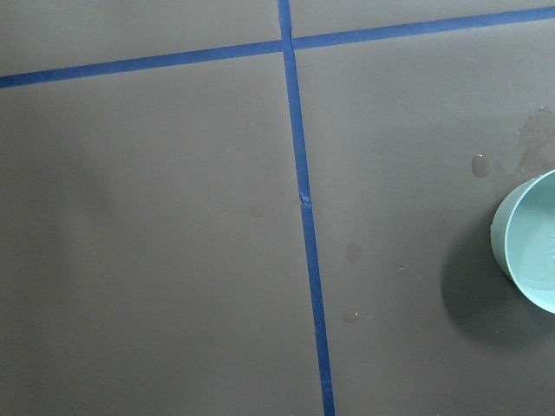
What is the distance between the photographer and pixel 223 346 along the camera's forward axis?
0.361 metres

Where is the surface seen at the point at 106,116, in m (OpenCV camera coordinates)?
(-0.148, -0.081, 0.349)

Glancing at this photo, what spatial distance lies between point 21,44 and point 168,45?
0.128 metres

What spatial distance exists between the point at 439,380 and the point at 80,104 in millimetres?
399

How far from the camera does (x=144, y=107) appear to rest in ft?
1.141

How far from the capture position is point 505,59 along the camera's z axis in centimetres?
34.1

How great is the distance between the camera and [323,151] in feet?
1.144

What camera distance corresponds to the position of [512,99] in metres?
0.344

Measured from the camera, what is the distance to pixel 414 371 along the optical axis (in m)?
0.361

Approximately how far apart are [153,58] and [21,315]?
0.843 feet

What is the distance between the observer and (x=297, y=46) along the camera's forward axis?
1.125 feet

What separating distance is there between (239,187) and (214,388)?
0.183m

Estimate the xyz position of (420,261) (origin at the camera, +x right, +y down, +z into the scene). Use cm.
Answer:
(12.5, 4.5, 35.4)

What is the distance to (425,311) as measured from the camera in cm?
35.7

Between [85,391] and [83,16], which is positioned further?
[85,391]

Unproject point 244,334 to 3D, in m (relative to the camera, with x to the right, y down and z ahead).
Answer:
(-0.029, 0.111, 0.360)

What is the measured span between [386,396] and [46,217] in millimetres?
342

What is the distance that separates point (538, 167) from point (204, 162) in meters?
0.289

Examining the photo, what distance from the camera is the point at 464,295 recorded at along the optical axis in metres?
0.356
